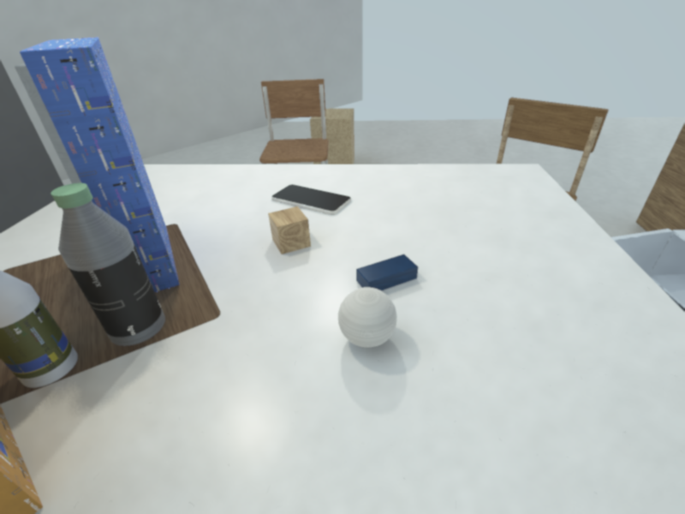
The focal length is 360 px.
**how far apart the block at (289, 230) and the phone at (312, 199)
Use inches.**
About 7.0 inches.

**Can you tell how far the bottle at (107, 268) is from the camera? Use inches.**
About 14.6 inches.

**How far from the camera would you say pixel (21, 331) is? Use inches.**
About 13.8 inches.

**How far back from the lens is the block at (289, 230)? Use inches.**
About 22.1 inches.

